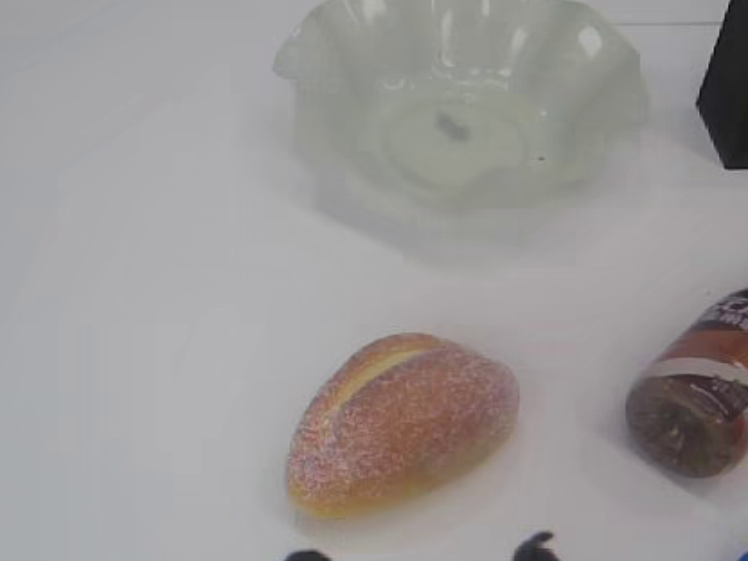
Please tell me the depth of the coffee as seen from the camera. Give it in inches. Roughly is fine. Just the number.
15
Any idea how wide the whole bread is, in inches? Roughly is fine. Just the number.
3
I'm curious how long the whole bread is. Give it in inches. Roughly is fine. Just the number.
4
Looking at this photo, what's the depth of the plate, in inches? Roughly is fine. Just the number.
23
